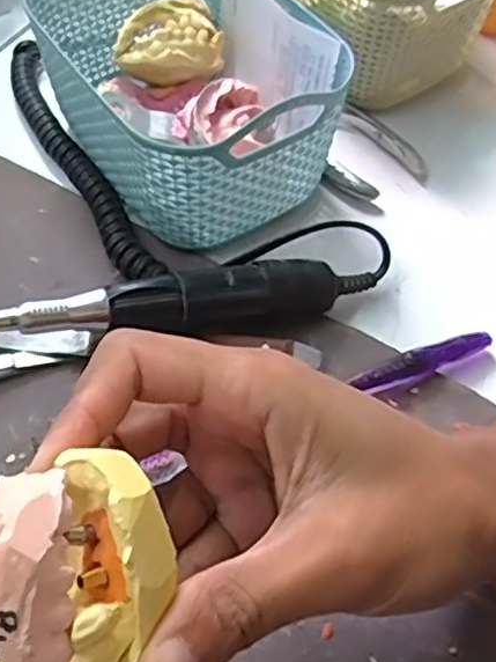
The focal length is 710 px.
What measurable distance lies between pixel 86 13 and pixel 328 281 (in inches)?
8.37

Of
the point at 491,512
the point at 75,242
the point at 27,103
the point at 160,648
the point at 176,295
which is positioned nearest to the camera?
the point at 160,648

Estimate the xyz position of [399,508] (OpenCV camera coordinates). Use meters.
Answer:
(0.039, 0.045, 0.191)

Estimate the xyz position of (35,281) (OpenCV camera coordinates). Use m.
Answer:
(-0.105, -0.025, 0.344)

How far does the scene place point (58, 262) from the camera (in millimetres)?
351

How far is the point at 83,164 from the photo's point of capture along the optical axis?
37.4 centimetres

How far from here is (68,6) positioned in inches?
14.79

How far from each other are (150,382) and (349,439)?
5.6cm

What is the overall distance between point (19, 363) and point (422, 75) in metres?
0.280

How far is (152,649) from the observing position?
16.4 cm

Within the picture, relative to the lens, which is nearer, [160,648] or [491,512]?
[160,648]

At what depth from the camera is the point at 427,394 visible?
1.062 ft

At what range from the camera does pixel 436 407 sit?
0.321m

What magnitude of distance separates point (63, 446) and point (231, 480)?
0.063 metres

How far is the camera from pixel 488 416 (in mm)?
321

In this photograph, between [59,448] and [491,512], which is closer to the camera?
[59,448]

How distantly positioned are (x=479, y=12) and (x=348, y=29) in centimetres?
8.3

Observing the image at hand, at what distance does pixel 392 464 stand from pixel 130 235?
0.635 feet

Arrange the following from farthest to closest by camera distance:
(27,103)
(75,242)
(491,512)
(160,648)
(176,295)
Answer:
(27,103)
(75,242)
(176,295)
(491,512)
(160,648)

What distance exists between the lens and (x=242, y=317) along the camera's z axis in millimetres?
316

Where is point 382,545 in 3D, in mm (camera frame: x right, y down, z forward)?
(33, 53, 185)

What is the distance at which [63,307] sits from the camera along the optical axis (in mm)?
288
